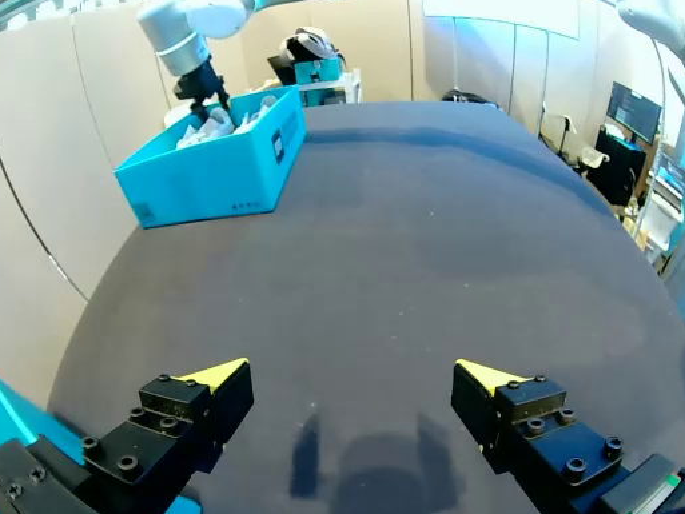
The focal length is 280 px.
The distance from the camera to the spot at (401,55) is 1781 mm.
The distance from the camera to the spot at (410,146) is 574 mm.
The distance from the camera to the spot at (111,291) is 355 mm.
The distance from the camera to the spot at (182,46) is 374 mm.
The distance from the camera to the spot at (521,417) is 59 mm.
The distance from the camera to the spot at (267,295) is 319 mm.
